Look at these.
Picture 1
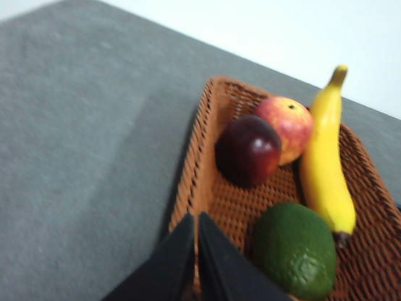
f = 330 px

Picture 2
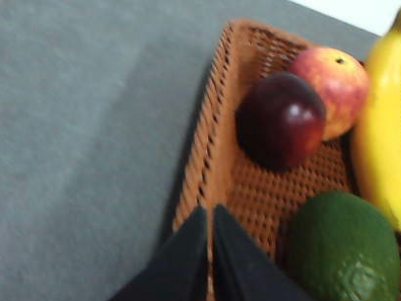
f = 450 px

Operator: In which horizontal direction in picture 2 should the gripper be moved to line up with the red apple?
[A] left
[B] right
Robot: [B] right
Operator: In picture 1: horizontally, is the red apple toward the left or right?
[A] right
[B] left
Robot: [A] right
